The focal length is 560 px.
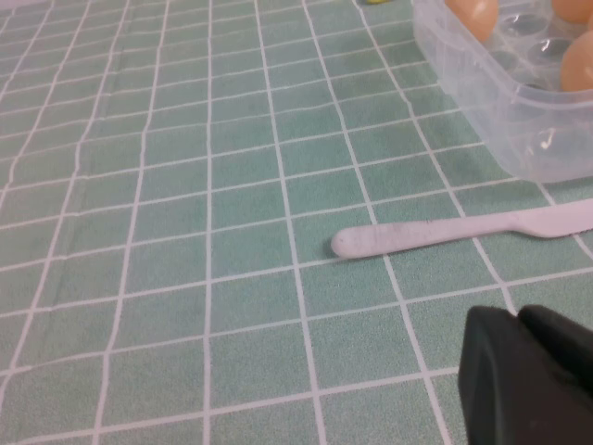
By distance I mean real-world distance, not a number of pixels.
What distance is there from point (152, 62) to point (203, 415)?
1.202ft

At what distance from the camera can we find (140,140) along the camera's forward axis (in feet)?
1.37

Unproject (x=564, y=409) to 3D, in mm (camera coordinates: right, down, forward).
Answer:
(34, 23, 73)

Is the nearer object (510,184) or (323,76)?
(510,184)

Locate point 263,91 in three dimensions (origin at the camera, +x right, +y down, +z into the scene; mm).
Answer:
(-28, -108, 445)

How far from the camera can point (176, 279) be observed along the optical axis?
0.31 meters

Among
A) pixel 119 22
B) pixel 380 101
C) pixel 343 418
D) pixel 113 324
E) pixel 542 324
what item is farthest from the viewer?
pixel 119 22

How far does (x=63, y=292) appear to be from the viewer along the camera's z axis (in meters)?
0.32

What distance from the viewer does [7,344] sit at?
0.962ft

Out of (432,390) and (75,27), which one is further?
(75,27)

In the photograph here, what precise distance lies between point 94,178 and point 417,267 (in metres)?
0.23

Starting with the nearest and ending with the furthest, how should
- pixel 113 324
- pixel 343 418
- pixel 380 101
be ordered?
pixel 343 418, pixel 113 324, pixel 380 101

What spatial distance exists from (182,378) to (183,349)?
0.053 ft

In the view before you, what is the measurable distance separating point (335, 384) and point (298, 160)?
0.551 feet

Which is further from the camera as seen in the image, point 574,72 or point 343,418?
point 574,72

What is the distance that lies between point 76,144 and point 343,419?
30.4cm

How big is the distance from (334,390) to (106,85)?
0.37m

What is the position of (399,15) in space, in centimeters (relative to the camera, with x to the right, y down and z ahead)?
(8.8, -18.7, 49.7)

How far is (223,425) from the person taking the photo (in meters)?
0.24

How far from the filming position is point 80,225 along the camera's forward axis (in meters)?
0.36

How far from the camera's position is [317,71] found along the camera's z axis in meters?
0.45

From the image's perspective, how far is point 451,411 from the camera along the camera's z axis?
0.23m

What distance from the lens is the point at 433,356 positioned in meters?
0.25
